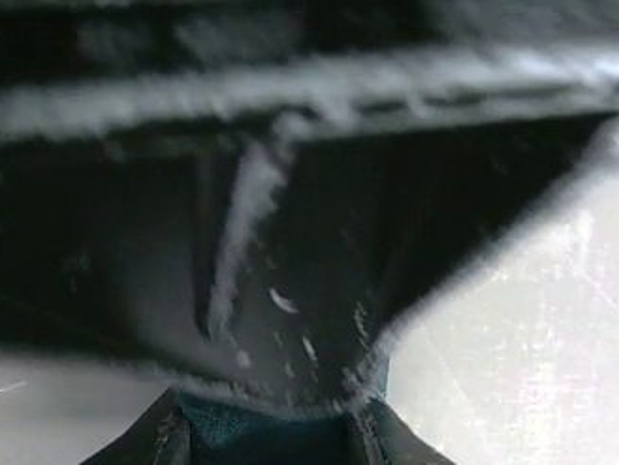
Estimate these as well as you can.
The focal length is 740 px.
[request] Please report the distance between the lens and the surface at (x=482, y=384). Measure in inches. No need to be exact. Say it as you would aloud.
[reply] Six inches.
[request] Nearer to camera: the surface at (x=542, y=277), or the surface at (x=313, y=435)?
[reply] The surface at (x=313, y=435).
[request] From the camera's point of view, is the surface at (x=190, y=460) or the surface at (x=601, y=256) farther away?
[reply] The surface at (x=601, y=256).
[request] Need depth of the surface at (x=520, y=464) from the camera. Measure in inches. No need to be exact. Say it as you would aloud.
[reply] Six inches.
[request] Depth of the surface at (x=525, y=260) from the viewer? Measure in inches. No need to be exact. Say it as you would aloud.
[reply] Six inches.
[request] Estimate the distance that separates the surface at (x=482, y=384) and the surface at (x=525, y=260). Measure in inches. No need to be exact. Say it as you would aloud.
[reply] One inch.
[request] Could you tell me how far apart the surface at (x=313, y=435) and the surface at (x=601, y=256) really are? Measure in inches. No need to be exact. Say it as you would aloud.
[reply] Three inches.
